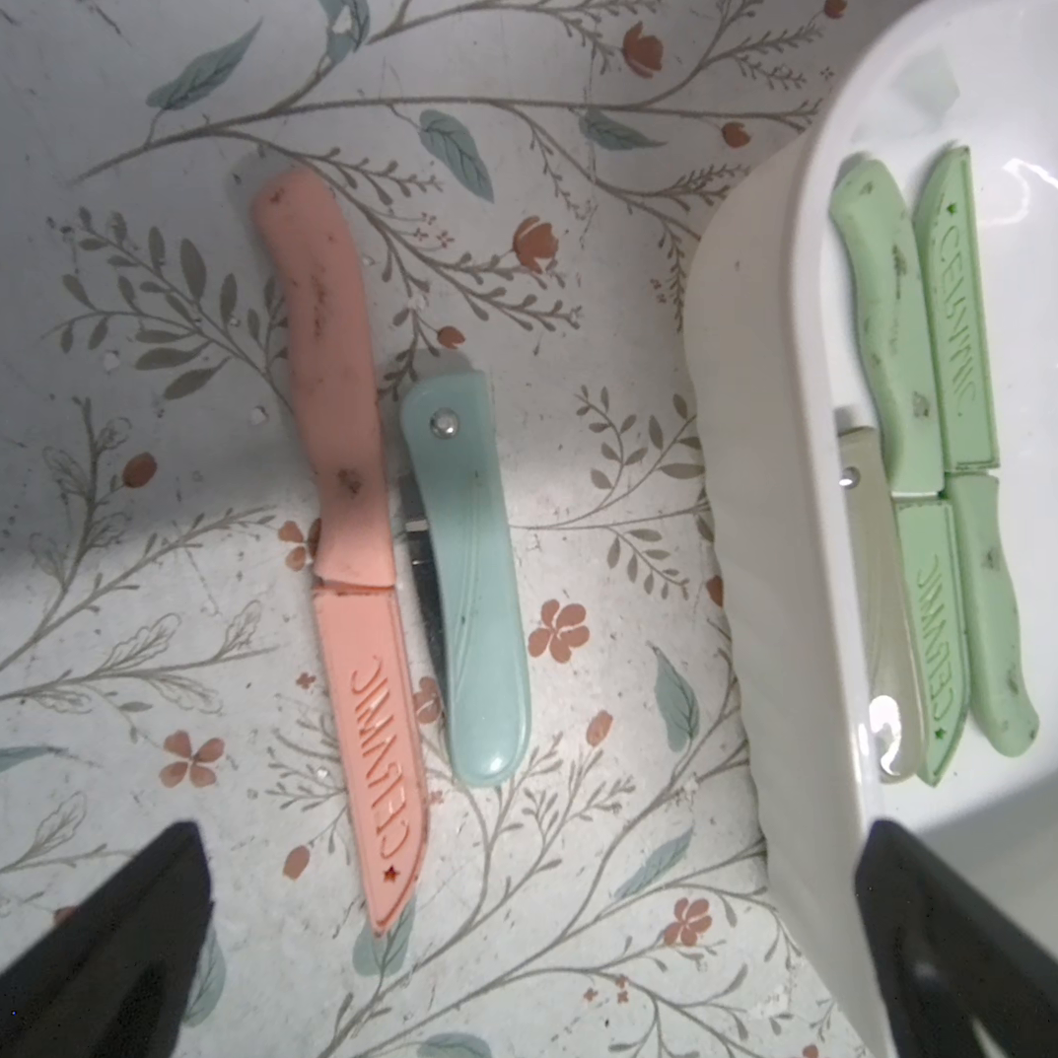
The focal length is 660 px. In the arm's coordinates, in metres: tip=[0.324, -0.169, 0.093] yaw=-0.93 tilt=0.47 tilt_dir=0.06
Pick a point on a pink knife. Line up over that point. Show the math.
Pink knife: pixel (342, 463)
Going straight down, the gripper lands at: (454, 680)
Offset right in the picture ≈ -0.025 m
Offset up in the picture ≈ 0.050 m
Picture right, in the arm's axes = (cos(yaw), sin(yaw)) = (cos(-0.93), sin(-0.93)) = (0.598, -0.802)
Picture up, in the arm's axes = (-sin(yaw), cos(yaw)) = (0.802, 0.598)
Move = offset right × picture right + offset up × picture up = -0.025 × (0.598, -0.802) + 0.050 × (0.802, 0.598) = (0.025, 0.050) m
Target = tip + move = (0.324, -0.169) + (0.025, 0.050) = (0.349, -0.119) m
Length of the move = √(0.025² + 0.050²) = 0.056 m
Already lined up (within 0.02 m)? 0.056 ≥ 0.02, so no
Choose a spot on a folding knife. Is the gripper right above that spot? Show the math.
Folding knife: pixel (470, 584)
Going straight down, the gripper lands at: (454, 680)
Offset right in the picture ≈ 0.004 m
Offset up in the picture ≈ 0.022 m
Picture right, in the arm's axes = (cos(yaw), sin(yaw)) = (cos(-0.93), sin(-0.93)) = (0.598, -0.802)
Picture up, in the arm's axes = (-sin(yaw), cos(yaw)) = (0.802, 0.598)
Move = offset right × picture right + offset up × picture up = 0.004 × (0.598, -0.802) + 0.022 × (0.802, 0.598) = (0.020, 0.010) m
Target = tip + move = (0.324, -0.169) + (0.020, 0.010) = (0.344, -0.159) m
Length of the move = √(0.020² + 0.010²) = 0.022 m
Lined up (within 0.02 m)? 0.022 ≥ 0.02, so no
